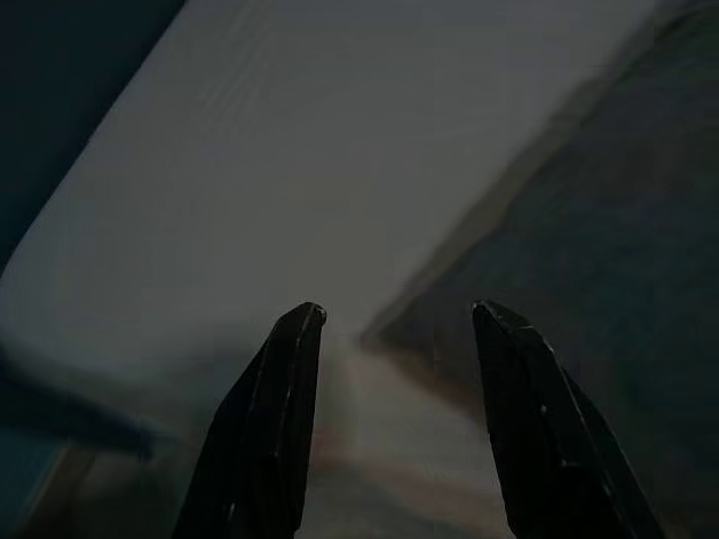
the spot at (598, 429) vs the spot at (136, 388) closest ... the spot at (598, 429)
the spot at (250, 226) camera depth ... 365 mm
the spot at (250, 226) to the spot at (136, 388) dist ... 140 mm
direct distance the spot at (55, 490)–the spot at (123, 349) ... 703 mm
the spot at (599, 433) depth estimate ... 73 mm
